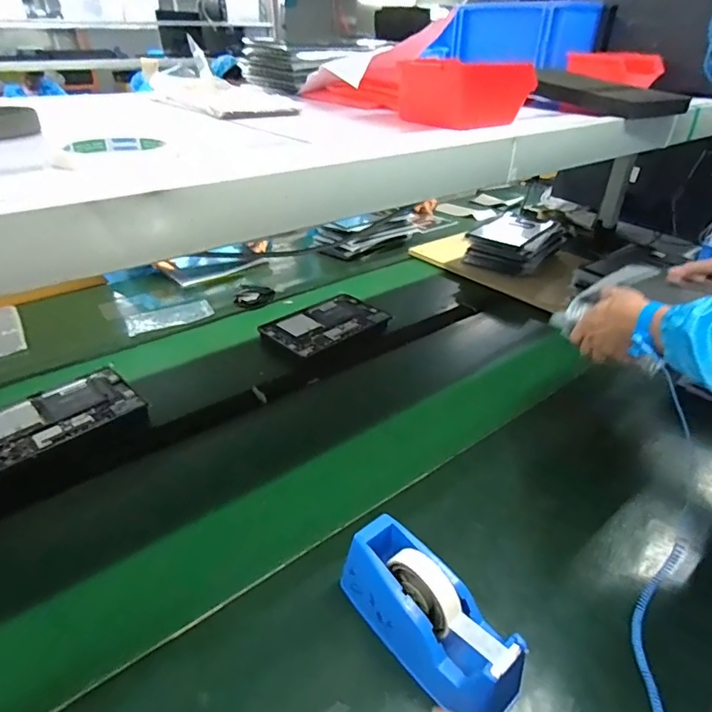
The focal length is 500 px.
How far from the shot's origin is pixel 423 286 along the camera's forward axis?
129.4 centimetres

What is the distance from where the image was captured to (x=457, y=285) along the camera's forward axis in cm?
127.2

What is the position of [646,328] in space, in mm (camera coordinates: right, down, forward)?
(336, -32, 573)

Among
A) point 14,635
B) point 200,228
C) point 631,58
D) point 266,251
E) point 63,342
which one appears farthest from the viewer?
point 266,251

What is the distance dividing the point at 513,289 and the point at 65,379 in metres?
1.016

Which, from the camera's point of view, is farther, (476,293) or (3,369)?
(476,293)

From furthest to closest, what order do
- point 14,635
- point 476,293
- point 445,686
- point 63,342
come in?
point 476,293 → point 63,342 → point 14,635 → point 445,686

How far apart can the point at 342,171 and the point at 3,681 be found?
60.1 centimetres

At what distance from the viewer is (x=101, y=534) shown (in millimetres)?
711

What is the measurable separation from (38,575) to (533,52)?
1.227 m

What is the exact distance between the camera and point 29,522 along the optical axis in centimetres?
69.7

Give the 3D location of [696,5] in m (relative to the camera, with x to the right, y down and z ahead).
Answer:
(0.621, -0.639, 0.904)

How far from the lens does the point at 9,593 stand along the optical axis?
0.647 metres

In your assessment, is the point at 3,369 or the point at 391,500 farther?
the point at 3,369

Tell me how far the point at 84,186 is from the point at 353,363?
675 mm

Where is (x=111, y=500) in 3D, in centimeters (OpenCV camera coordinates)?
(-36.0, 21.2, 73.1)

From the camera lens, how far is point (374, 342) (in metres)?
1.056

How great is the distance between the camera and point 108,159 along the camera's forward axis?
38.2 centimetres

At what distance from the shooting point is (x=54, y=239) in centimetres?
31.1

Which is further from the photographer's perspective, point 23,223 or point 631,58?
point 631,58

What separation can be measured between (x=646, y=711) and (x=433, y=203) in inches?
66.82

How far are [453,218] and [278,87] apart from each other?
1090 mm

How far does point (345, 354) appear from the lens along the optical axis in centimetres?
101.8
